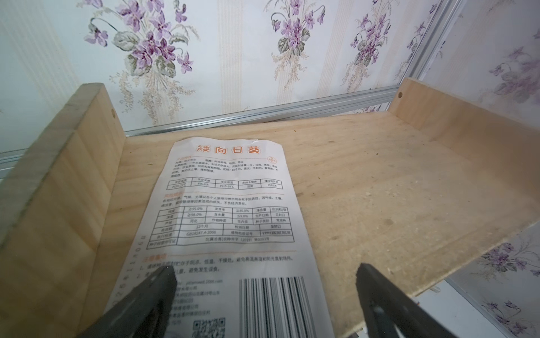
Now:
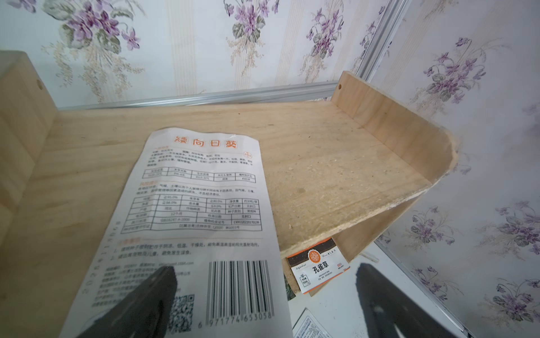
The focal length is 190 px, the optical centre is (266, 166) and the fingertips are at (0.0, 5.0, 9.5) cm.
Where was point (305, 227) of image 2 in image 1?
[408, 272]
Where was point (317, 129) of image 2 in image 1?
[383, 145]
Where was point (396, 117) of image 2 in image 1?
[487, 126]
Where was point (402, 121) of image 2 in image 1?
[496, 131]
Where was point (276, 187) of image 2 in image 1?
[358, 218]
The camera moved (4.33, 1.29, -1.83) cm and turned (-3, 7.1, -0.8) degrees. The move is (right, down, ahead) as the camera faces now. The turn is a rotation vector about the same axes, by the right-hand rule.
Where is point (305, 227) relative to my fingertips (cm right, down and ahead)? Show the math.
Same point in image 1: (408, 272)
Lens distortion: small
Without the rotation = (408, 272) rotated by (3, -7.1, 0.8) degrees = (370, 253)
Shift in x = 370 − 305 = 65 px
Pixels from centre = 370 − 266 = 104 px
Depth = (focal length × move right − pixels from centre × move ahead) ÷ shift = (190 × 4.33 − 104 × (-1.83)) ÷ 65 = (822.7 − (-190.32)) ÷ 65 = 1013.02 ÷ 65 = 15.6 cm
Right of the camera ≈ 3.2 cm
Down from the camera ≈ 4.6 cm
From the fingertips = (right, down, depth) − fingertips = (3.2, 4.6, 15.6) − (0.0, 5.0, 9.5) = (3.2, -0.4, 6.1) cm
Would closing now pinch that exact spot? no
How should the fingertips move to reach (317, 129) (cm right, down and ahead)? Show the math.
Same point in image 1: (383, 145)
Lens distortion: small
Without the rotation = (383, 145) rotated by (3, -7.1, 0.8) degrees = (354, 138)
Shift in x = 354 − 317 = 37 px
Pixels from centre = 354 − 266 = 88 px
Depth = (focal length × move right − pixels from centre × move ahead) ÷ shift = (190 × 4.33 − 88 × (-1.83)) ÷ 37 = (822.7 − (-161.04)) ÷ 37 = 983.74 ÷ 37 = 26.6 cm
Right of the camera ≈ 7.1 cm
Down from the camera ≈ -4.9 cm
From the fingertips = (right, down, depth) − fingertips = (7.1, -4.9, 26.6) − (0.0, 5.0, 9.5) = (7.1, -9.9, 17.1) cm
Would closing now pinch that exact spot? no
